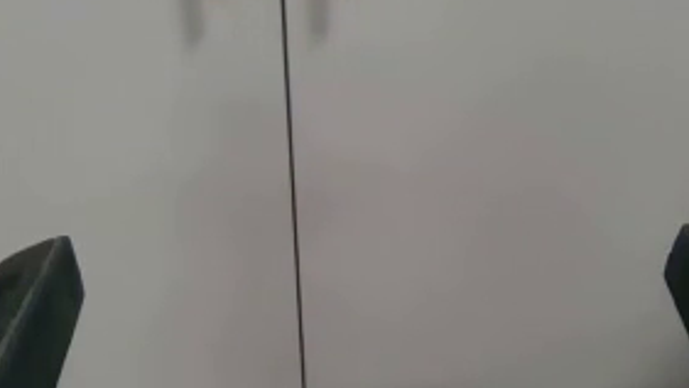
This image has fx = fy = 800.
Input: What's the distance between point 327,178 and point 626,141? (in inches)
Output: approx 9.0 inches
Input: Give the depth of point 133,8 relative to the camera. (in inches)
Output: The depth is 21.2 inches.
Input: Depth to point 619,234, please. (in inches)
Output: I'd say 26.6 inches.
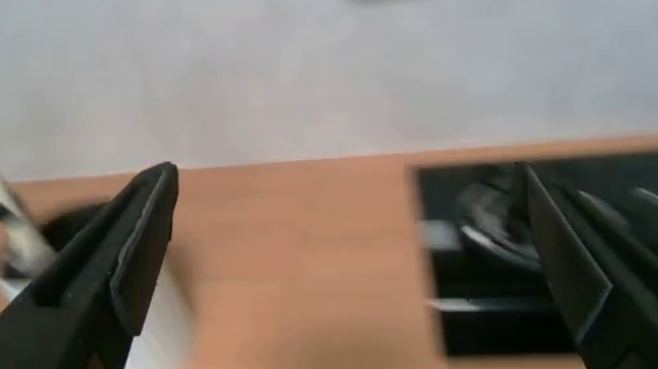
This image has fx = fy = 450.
Input: What's the distance between point 205,286 and point 275,257? (in inches)
Output: approx 4.1 inches
Input: Give the depth of point 571,368 relative to the camera. (in inches)
Output: The depth is 18.7 inches.
Input: Depth to point 233,347, please. (in inches)
Output: I'd say 20.6 inches.
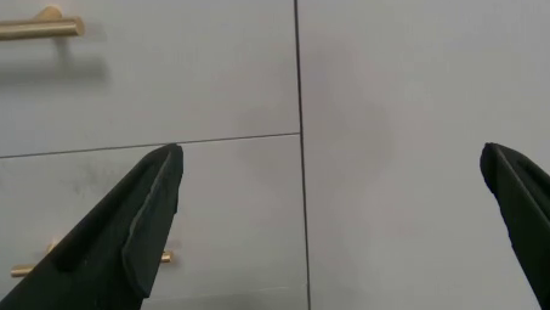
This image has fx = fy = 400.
Input: What's the distance between point 230,235 and point 17,170? (in inches)
Output: approx 8.1 inches
Input: Give the depth of point 196,276 relative to the camera. (in inches)
Output: The depth is 18.8 inches.
Input: Depth to point 370,274, please. (in inches)
Output: I'd say 20.5 inches.
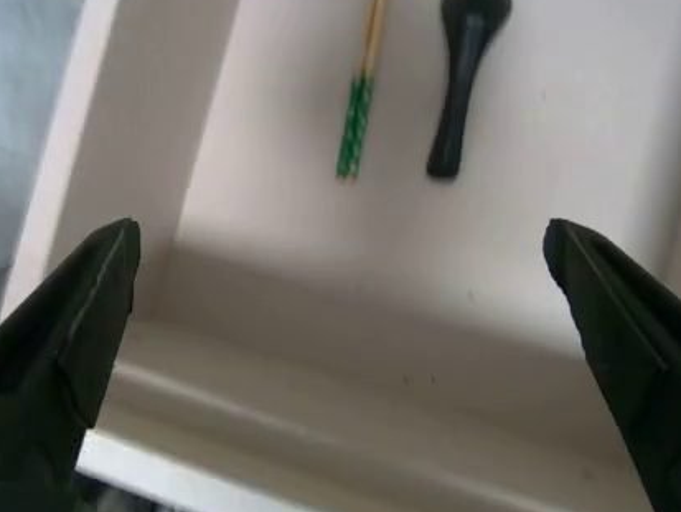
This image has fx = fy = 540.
Input: What's the distance between point 495,425 and point 568,387? (in inches)
Output: approx 2.1 inches
Input: Give the depth of point 495,425 relative to the camera. (in inches)
Output: The depth is 14.6 inches.
Input: Depth to point 568,387, please. (in inches)
Output: I'd say 14.5 inches.
